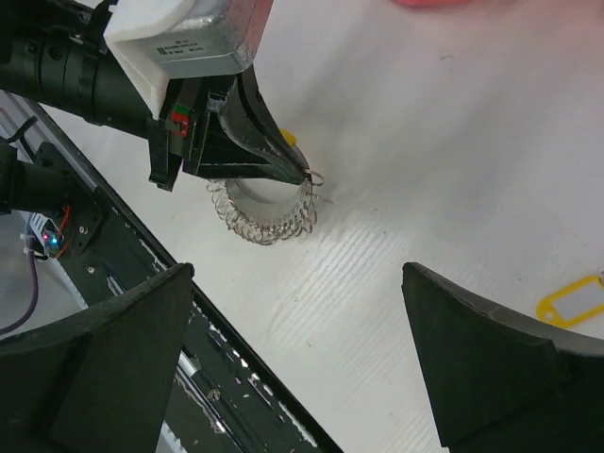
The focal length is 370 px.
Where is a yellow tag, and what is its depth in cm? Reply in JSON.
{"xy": [570, 300], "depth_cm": 24.0}
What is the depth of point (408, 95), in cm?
30.9
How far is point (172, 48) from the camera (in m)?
0.133
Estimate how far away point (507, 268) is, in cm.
25.9
